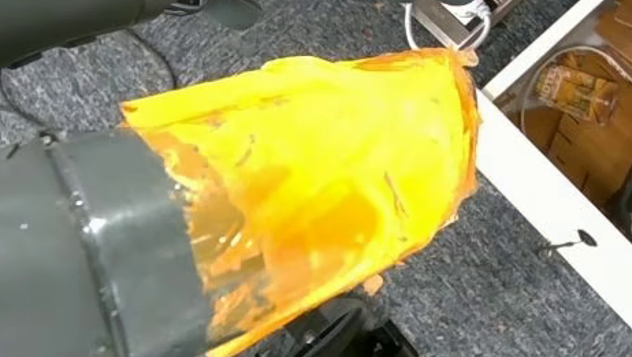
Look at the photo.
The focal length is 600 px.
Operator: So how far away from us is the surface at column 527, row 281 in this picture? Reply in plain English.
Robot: The distance from the camera to the surface at column 527, row 281 is 0.669 metres.
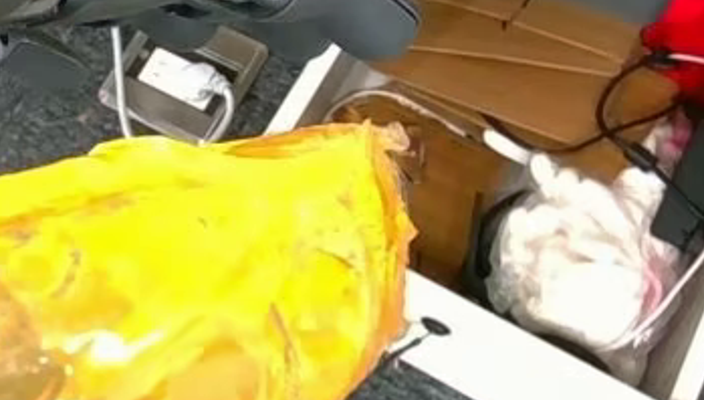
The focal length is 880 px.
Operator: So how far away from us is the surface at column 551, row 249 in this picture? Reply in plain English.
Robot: The distance from the camera to the surface at column 551, row 249 is 0.655 metres.
